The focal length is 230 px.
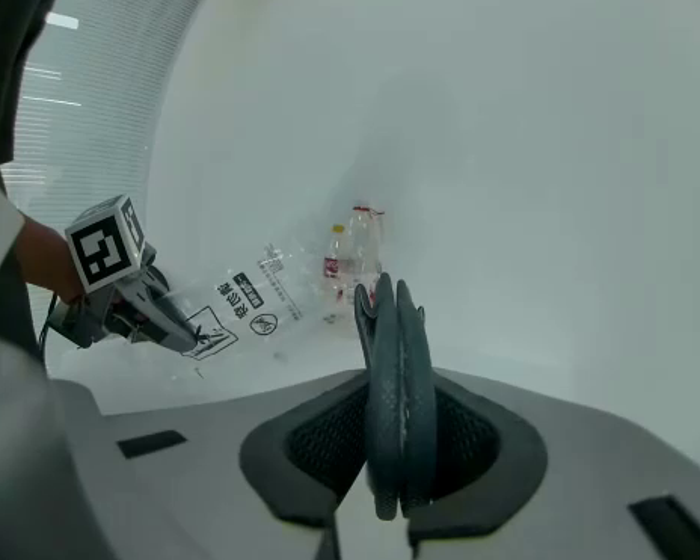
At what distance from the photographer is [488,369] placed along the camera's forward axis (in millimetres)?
382

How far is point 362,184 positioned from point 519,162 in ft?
1.122

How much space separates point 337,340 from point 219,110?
3.592 feet

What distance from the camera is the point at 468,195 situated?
375 mm

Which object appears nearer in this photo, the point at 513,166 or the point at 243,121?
the point at 513,166

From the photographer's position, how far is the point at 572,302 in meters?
0.293

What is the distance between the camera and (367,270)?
1.634 ft

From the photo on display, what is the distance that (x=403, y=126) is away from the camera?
426 mm

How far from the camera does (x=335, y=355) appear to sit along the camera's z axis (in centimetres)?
46.7

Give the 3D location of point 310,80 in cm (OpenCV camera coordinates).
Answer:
(-15.4, -60.7, 56.6)

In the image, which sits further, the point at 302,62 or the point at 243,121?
the point at 243,121

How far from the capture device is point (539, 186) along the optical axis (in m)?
0.295

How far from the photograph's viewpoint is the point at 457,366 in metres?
0.403

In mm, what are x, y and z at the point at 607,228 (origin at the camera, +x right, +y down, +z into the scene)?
(439, -79, 234)

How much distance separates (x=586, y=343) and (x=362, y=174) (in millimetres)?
602

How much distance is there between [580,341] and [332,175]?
67.1 cm

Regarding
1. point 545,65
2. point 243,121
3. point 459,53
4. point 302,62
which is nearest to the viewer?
point 545,65

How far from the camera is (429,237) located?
435 millimetres

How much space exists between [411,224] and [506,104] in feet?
1.037

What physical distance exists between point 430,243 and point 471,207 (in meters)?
0.110

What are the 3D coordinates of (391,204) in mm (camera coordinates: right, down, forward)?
(87, -164, 472)

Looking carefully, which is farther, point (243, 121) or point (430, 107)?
point (243, 121)

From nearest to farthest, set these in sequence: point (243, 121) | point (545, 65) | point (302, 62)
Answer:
point (545, 65)
point (302, 62)
point (243, 121)
